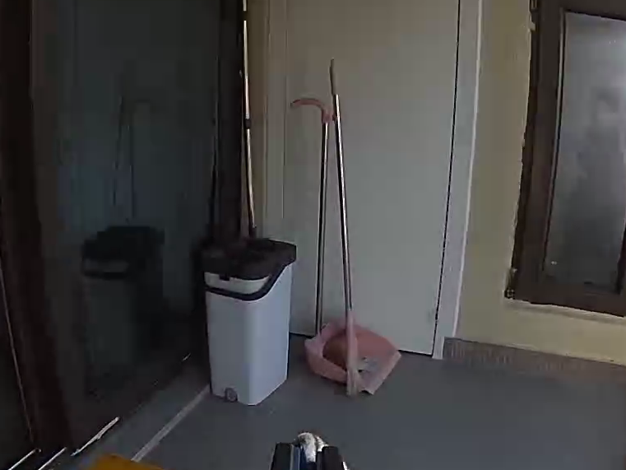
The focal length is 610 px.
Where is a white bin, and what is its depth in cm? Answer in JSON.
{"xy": [246, 279], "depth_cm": 150.8}
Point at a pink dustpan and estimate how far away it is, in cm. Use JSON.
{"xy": [346, 353], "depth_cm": 181.1}
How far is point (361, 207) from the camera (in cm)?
183.3
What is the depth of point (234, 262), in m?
1.555
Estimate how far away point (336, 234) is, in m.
1.835
